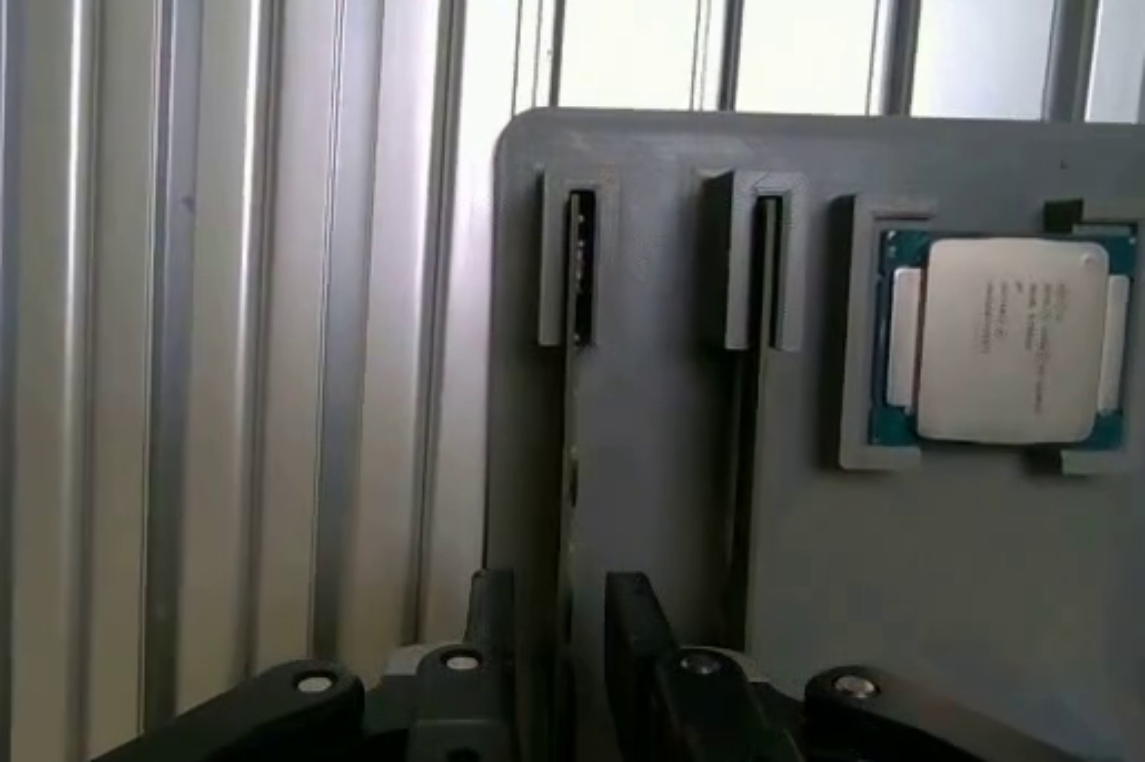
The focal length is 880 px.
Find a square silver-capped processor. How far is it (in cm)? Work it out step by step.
Position in the image: (1012, 314)
Endpoints: (1006, 442), (1019, 238)
Span in the image = √((1019 - 1006)² + (442 - 238)²) = 204 px
Physical span ≈ 4.2 cm
Depth = focal length × physical span / span in the image = 880 × 4.2 / 204 = 18.1 cm
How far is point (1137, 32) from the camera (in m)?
0.196
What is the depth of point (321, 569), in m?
0.208
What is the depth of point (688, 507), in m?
0.196
